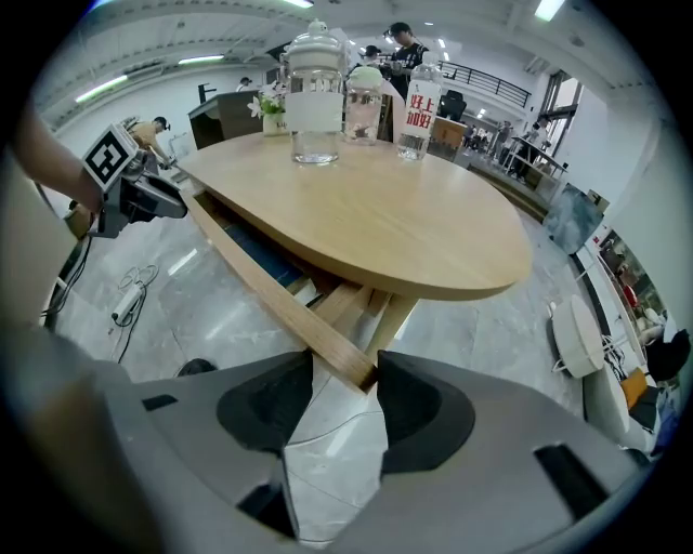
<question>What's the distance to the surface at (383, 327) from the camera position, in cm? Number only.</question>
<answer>24.1</answer>
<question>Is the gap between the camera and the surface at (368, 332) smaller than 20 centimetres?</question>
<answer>nope</answer>
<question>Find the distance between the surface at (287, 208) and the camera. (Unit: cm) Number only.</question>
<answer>12.6</answer>
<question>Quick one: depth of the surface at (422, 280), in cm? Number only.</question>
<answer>8.9</answer>
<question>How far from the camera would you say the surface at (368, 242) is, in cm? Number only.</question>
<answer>10.5</answer>
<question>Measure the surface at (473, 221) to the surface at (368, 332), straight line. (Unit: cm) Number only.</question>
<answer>45.4</answer>
